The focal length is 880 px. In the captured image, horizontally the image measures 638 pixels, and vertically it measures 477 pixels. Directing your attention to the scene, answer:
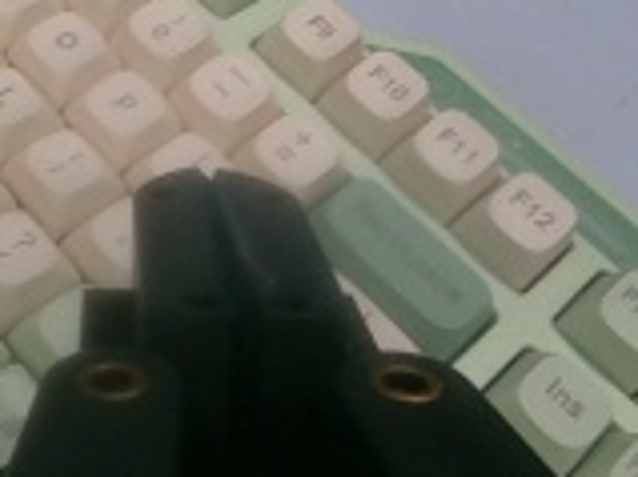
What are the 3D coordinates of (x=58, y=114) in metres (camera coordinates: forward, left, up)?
(0.167, 0.052, 0.025)

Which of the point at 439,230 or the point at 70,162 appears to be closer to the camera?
the point at 70,162

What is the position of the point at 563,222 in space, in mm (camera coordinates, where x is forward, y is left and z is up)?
(178, -45, 3)

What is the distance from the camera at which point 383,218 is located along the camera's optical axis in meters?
0.169

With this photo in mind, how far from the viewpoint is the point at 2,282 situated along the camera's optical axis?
137 millimetres

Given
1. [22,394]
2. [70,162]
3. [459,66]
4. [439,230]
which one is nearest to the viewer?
[22,394]

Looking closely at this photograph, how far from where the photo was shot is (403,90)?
0.606 ft

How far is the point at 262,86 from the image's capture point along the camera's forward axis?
17.6cm

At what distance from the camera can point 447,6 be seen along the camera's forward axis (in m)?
0.275

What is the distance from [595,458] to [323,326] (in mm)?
98

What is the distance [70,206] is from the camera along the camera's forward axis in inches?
5.97

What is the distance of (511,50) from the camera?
0.273m

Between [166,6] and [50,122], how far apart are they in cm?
3.8

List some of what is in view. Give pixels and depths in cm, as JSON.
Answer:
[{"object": "green key", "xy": [399, 266], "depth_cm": 16.4}]

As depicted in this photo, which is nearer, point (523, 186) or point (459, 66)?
point (523, 186)

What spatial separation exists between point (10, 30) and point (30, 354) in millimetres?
72

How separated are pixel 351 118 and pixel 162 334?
0.112 meters

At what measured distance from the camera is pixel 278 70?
0.188 metres
